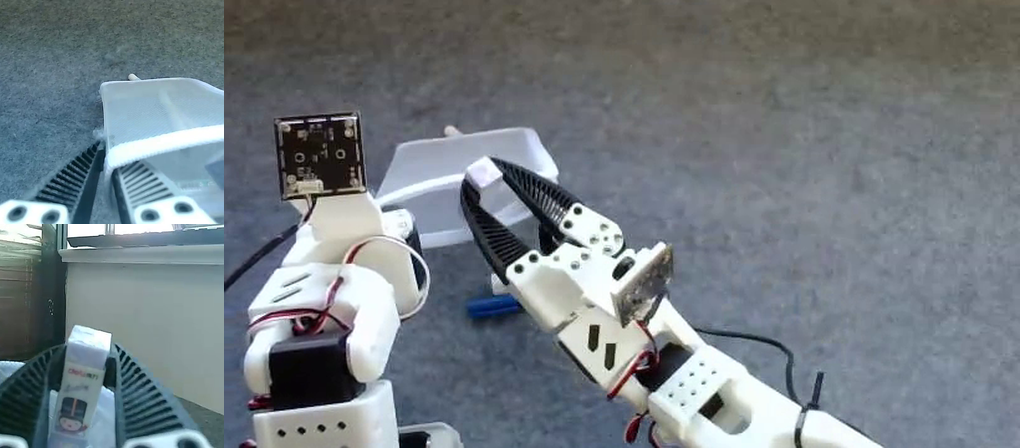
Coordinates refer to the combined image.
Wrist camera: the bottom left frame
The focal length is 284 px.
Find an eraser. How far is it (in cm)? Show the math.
Pixel: (80, 385)
Endpoints: (69, 432), (92, 329)
Apparent span = sqrt((92 - 69)^2 + (432 - 329)^2) = 106 px
Physical span ≈ 4.7 cm
Distance = focal length * physical span / apparent span = 284 * 4.7 / 106 = 12.6 cm
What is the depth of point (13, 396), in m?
0.092
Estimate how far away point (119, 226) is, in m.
0.932
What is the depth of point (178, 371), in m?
0.519
